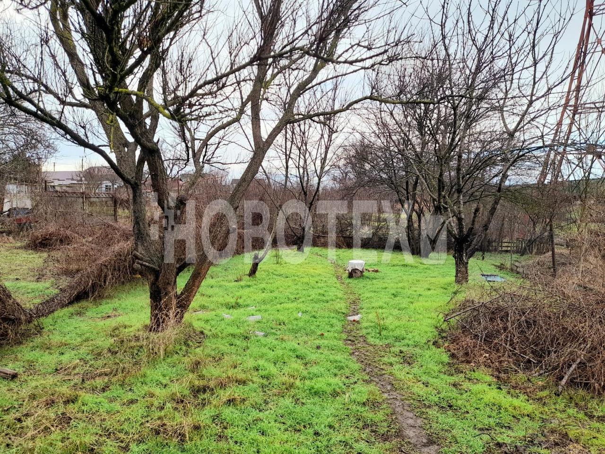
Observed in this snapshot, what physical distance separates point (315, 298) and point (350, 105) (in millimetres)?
4100

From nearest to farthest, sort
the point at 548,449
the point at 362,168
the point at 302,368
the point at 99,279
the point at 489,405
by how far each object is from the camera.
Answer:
1. the point at 548,449
2. the point at 489,405
3. the point at 302,368
4. the point at 99,279
5. the point at 362,168

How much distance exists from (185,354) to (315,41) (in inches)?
163

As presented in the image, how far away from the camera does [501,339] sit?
177 inches

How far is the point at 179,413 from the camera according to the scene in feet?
10.0

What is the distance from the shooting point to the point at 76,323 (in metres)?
5.61

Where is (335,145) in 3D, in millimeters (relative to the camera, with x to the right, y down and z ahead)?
(1353, -3291, 13469)

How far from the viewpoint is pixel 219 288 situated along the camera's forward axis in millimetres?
8094

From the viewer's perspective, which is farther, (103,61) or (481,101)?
(481,101)

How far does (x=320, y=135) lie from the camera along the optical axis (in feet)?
41.0

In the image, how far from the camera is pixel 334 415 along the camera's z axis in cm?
319

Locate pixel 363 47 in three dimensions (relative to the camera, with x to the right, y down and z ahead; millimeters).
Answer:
(724, -2143, 3953)

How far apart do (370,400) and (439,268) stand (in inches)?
351

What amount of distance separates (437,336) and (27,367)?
5.50 metres

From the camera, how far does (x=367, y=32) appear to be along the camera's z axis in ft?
14.1

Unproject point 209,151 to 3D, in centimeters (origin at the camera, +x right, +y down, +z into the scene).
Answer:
(-151, -123, 539)

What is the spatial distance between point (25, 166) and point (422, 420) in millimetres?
16827

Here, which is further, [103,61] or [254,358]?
[254,358]

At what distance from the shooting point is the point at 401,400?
3.48 m

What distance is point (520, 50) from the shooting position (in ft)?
24.0

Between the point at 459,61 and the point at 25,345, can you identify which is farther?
the point at 459,61

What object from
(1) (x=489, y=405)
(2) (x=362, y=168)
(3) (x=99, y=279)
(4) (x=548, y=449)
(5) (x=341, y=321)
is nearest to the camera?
(4) (x=548, y=449)

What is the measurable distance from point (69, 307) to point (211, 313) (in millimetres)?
2921
